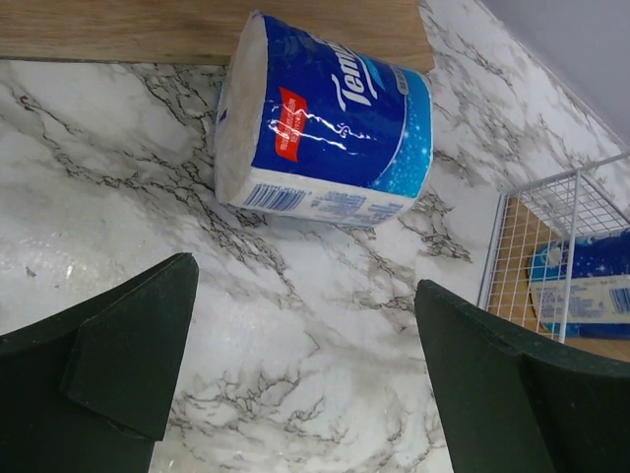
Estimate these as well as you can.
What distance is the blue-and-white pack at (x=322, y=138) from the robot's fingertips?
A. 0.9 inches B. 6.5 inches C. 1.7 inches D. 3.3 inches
D
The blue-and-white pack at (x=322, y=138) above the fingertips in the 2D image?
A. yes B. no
A
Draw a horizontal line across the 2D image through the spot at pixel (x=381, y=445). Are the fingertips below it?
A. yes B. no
B
